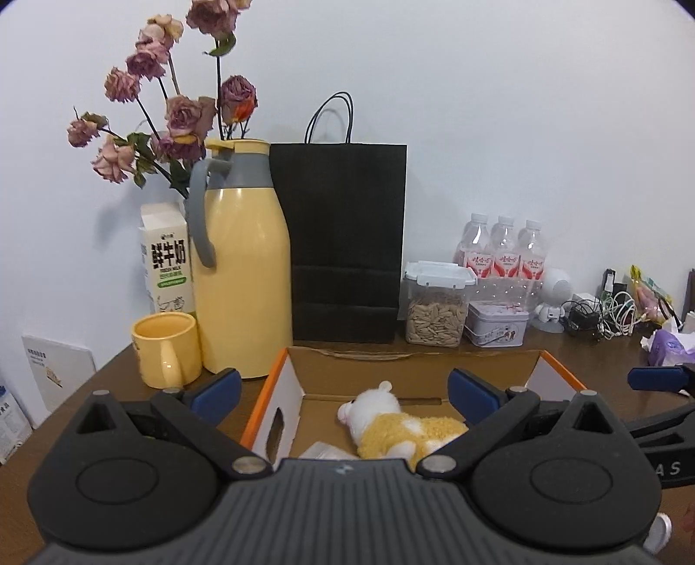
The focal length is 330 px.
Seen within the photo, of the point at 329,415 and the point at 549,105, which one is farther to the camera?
the point at 549,105

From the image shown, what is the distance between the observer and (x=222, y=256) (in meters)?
0.37

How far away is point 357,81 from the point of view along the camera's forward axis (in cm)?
53.2

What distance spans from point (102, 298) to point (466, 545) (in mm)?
900

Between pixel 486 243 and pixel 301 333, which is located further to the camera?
pixel 486 243

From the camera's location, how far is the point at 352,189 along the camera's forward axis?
49.1 cm

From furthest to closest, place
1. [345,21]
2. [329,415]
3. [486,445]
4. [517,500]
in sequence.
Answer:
[345,21] > [329,415] > [486,445] > [517,500]

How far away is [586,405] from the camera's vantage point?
74 mm

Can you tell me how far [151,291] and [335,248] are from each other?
1.023 ft

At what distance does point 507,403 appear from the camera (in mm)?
87

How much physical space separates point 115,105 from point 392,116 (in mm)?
645

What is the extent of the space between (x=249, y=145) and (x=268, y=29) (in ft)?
1.25

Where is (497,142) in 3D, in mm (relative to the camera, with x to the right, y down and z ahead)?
(307, -300, 558)

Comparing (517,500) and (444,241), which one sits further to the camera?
(444,241)

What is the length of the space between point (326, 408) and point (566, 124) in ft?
2.45

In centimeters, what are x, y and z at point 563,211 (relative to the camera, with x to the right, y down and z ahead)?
(48.5, -17.6, 59.3)

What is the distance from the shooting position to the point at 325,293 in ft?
1.76

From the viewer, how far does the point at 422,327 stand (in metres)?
0.53

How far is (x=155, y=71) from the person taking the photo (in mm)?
317

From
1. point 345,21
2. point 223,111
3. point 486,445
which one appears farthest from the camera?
point 345,21

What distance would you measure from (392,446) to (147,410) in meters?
0.20

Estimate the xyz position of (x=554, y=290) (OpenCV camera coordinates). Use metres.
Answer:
(0.436, 0.000, 0.578)

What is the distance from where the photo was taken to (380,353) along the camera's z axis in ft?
1.20
